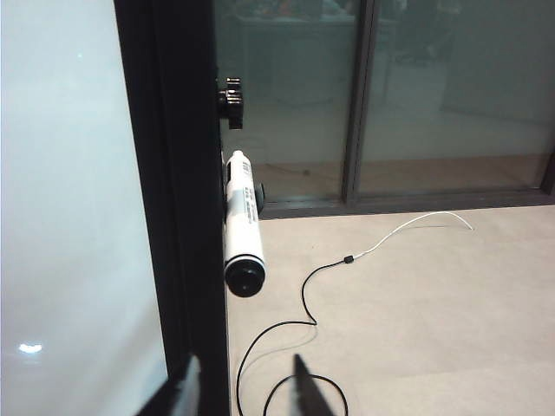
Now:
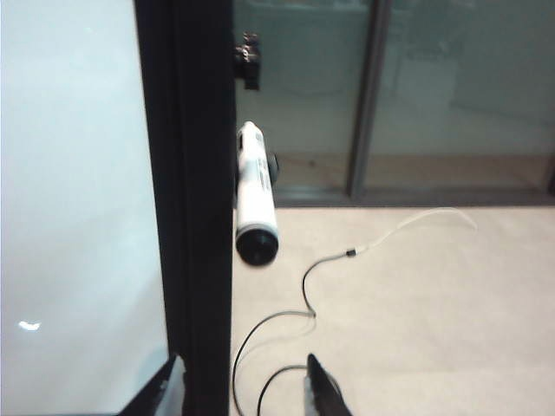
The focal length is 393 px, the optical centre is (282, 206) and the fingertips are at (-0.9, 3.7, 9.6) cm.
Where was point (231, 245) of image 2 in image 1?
[222, 271]
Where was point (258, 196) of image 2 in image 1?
[245, 228]
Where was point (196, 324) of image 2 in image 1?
[193, 345]
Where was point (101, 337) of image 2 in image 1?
[102, 358]
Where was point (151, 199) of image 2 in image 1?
[144, 227]
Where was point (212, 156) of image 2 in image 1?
[200, 191]
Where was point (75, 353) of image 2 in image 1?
[77, 373]
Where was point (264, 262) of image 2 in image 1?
[251, 292]
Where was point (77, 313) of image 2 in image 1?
[77, 336]
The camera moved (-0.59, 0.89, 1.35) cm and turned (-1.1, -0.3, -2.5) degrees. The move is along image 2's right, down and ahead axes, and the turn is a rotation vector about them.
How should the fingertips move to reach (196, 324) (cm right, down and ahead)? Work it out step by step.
Match in image 1: (193, 345)
Lens distortion: small
Corrected for the turn = (193, 345) rotated by (1.1, 0.3, 2.5) degrees = (190, 332)
Parallax in y = 332 − 324 = 8 px, too small to triangulate
Depth ≈ 21.5 cm
Right of the camera = (x − centre x) × depth / focal length = (196 − 282) × 21.5 / 393 = -4.7 cm
Down from the camera = (y − centre y) × depth / focal length = (324 − 206) × 21.5 / 393 = 6.5 cm
From the fingertips = (right, down, depth) − fingertips = (-4.7, 6.5, 21.5) − (-0.9, 3.7, 9.6) = (-3.8, 2.8, 11.9) cm
Between the fingers? no
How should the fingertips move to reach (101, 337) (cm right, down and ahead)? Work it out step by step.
Match in image 1: (102, 358)
Lens distortion: small
Corrected for the turn = (102, 358) rotated by (1.1, 0.3, 2.5) degrees = (100, 341)
Parallax in y = 341 − 337 = 4 px, too small to triangulate
Depth ≈ 23.0 cm
Right of the camera = (x − centre x) × depth / focal length = (101 − 282) × 23.0 / 393 = -10.6 cm
Down from the camera = (y − centre y) × depth / focal length = (337 − 206) × 23.0 / 393 = 7.7 cm
From the fingertips = (right, down, depth) − fingertips = (-10.6, 7.7, 23.0) − (-0.9, 3.7, 9.6) = (-9.7, 4.0, 13.4) cm
Between the fingers? no
